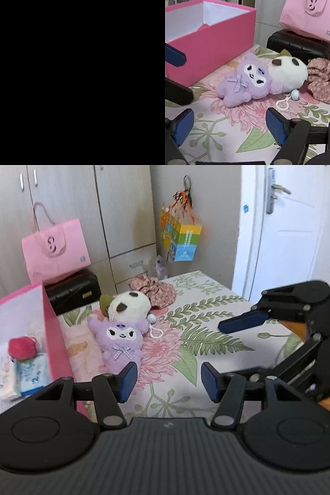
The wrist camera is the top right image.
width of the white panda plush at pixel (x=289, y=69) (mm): 73
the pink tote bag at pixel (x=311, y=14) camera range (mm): 836
